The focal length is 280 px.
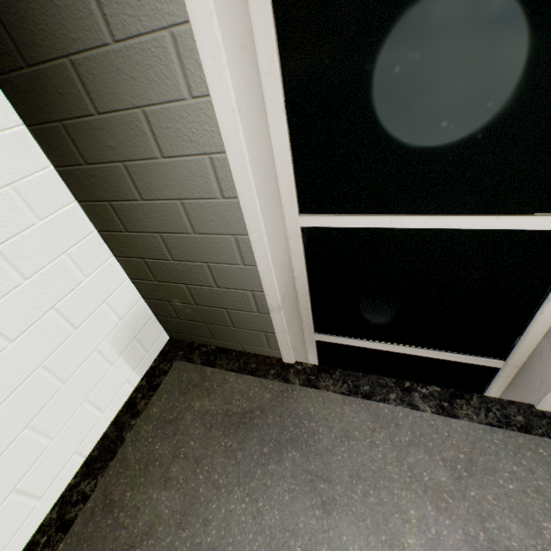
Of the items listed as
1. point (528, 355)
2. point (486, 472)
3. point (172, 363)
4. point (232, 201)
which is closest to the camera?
point (232, 201)

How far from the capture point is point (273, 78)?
894 mm

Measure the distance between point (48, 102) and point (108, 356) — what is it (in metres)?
1.23

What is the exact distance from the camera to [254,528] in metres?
1.15

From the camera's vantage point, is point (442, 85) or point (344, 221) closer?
point (442, 85)

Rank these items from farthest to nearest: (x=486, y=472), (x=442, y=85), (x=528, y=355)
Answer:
(x=528, y=355), (x=486, y=472), (x=442, y=85)

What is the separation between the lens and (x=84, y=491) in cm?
136

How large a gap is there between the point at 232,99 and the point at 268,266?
63 cm

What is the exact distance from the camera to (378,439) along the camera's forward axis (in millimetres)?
1311

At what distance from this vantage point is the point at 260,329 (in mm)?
1594

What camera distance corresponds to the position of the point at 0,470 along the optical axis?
113cm

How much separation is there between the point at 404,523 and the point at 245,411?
83 centimetres

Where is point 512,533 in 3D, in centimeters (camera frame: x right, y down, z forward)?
(87, 95, 101)

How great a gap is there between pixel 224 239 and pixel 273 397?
0.94 metres

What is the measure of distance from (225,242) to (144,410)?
1169 millimetres

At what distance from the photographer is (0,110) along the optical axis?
3.44ft

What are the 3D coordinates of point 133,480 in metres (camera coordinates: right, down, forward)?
(-0.70, 1.01, 1.36)

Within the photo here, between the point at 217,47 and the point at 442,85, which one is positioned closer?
the point at 217,47

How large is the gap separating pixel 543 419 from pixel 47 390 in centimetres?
228

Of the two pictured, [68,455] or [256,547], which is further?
[68,455]

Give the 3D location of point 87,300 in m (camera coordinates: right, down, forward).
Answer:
(-0.97, 0.13, 1.42)

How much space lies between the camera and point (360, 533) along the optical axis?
3.54ft

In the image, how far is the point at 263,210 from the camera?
105 cm
